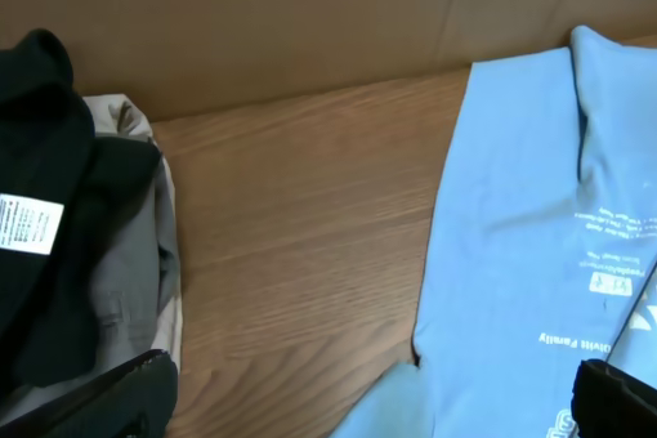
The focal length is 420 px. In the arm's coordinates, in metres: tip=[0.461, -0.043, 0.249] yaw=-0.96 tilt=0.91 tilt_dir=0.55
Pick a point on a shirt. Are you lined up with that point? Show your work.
Shirt: at (376, 419)
Where the gripper would land if lowered straight down: (350, 412)
Offset right in the image ≈ 0.021 m
Offset up in the image ≈ -0.005 m
Image right, in the arm's axes = (cos(yaw), sin(yaw)) = (cos(-0.96), sin(-0.96)) = (0.574, -0.819)
Image up, in the arm's axes = (-sin(yaw), cos(yaw)) = (0.819, 0.574)
Move = offset right · image right + offset up · image up = 0.021 · (0.574, -0.819) + (-0.005) · (0.819, 0.574) = (0.008, -0.020) m
Goal = tip + move = (0.461, -0.043) + (0.008, -0.020) = (0.469, -0.063) m
Distance to move = √(0.008² + (-0.020)²) = 0.022 m
Lined up (within 0.02 m)? 0.022 ≥ 0.02, so no
